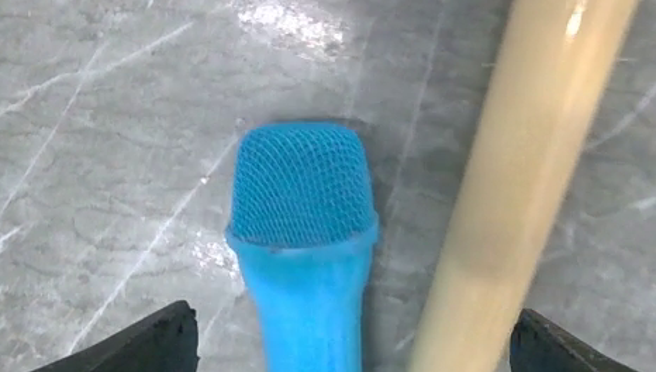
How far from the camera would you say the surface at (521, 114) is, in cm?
Roughly 18.1 centimeters.
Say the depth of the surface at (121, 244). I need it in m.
Roughly 0.237 meters.
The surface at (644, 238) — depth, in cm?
Roughly 21.7 centimeters.
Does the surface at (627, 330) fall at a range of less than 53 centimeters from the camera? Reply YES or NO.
YES.
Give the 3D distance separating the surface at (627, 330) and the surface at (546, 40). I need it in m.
Roughly 0.124 meters.
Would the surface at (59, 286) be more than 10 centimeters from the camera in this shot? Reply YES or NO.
YES.
